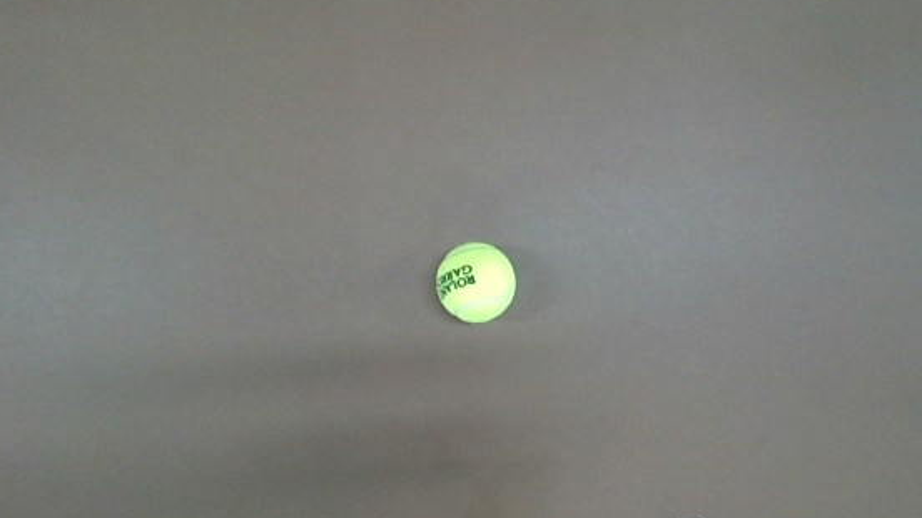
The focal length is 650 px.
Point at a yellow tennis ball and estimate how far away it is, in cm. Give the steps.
Position in the image: (475, 278)
Opposite edges: (448, 310), (504, 254)
Size in pixels = √((504 − 448)² + (310 − 254)²) = 79 px
Physical size ≈ 6.5 cm
Depth = focal length × physical size ÷ size in pixels = 650 × 6.5 ÷ 79 = 53.5 cm
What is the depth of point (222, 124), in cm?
57.9
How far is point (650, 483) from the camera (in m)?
0.588
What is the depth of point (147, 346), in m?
0.581
